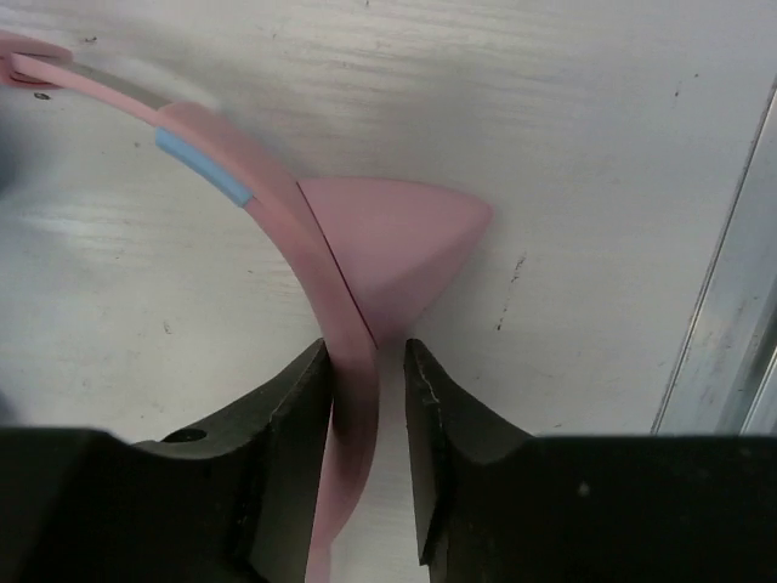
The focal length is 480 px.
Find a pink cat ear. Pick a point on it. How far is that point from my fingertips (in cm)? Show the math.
Where the fingertips would meet: pixel (368, 351), depth ≈ 14.9 cm
Pink cat ear: pixel (401, 237), depth ≈ 12.3 cm
Forward = object depth − fingertip depth = 12.3 − 14.9 = -2.6 cm
Right of the fingertips ≈ 0.9 cm
Down from the fingertips ≈ -3.2 cm
Distance = √(forward² + right² + down²) = √((-2.6)² + 0.9² + (-3.2)²) = 4.2 cm
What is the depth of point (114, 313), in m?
0.150
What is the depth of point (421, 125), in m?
0.123
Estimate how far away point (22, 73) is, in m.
0.122
